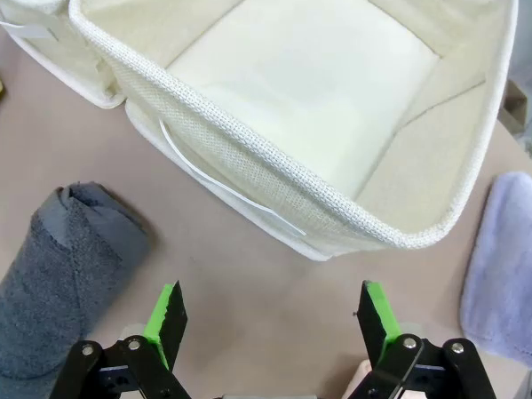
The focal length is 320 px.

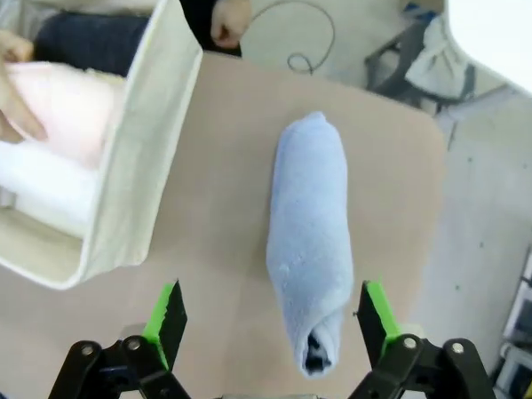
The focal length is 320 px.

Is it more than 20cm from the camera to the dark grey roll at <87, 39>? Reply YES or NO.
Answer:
YES
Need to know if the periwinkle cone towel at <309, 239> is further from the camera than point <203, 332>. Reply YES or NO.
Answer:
NO
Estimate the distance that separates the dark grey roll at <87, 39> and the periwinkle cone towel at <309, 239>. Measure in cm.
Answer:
about 30.5cm
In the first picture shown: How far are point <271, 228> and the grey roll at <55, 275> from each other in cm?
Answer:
about 15.7cm
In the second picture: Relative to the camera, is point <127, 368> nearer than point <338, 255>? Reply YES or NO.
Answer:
YES
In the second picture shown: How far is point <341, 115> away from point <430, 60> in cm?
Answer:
about 69.1cm
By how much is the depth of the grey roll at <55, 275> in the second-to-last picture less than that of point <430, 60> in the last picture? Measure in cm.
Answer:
66.5cm
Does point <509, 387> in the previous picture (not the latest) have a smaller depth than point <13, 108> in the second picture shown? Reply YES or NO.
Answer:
NO
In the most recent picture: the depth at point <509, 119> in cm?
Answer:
about 132.4cm
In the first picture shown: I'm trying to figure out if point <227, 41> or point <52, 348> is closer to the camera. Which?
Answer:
point <52, 348>
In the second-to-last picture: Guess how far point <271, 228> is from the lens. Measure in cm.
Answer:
about 24.7cm
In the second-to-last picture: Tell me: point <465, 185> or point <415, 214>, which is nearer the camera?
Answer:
point <465, 185>
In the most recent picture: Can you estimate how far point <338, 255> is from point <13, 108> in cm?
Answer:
about 30.5cm
